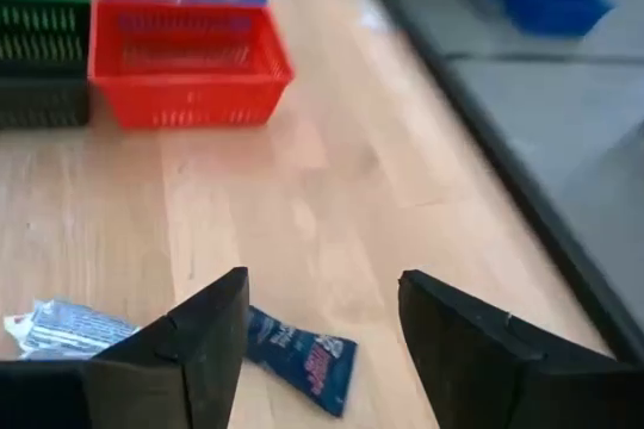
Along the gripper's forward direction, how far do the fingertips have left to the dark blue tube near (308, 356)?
3.4 inches
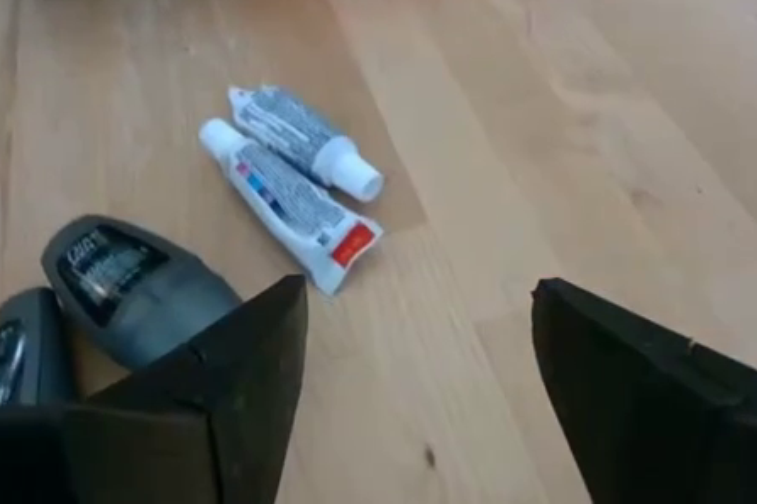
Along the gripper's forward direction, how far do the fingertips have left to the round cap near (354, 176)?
5.3 inches
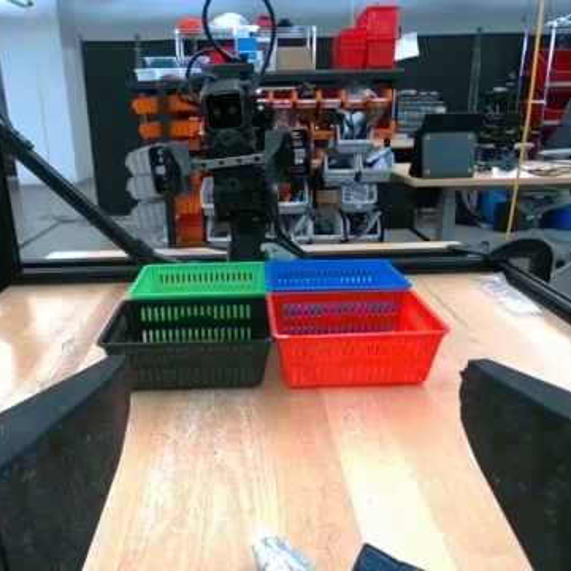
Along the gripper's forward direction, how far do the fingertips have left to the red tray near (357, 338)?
11.5 inches
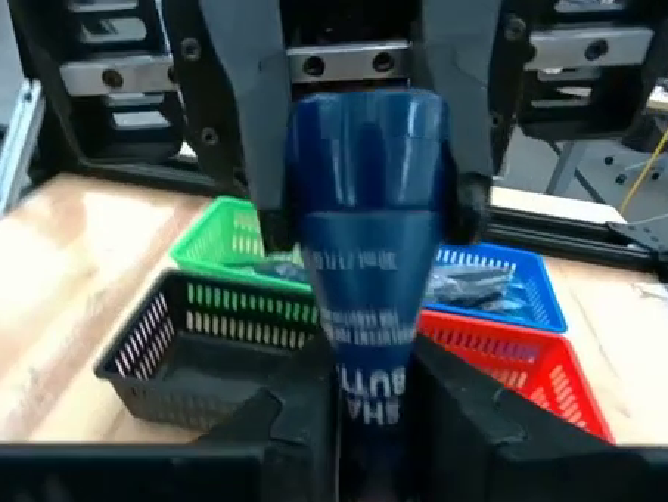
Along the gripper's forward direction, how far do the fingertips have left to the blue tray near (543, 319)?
8.6 inches
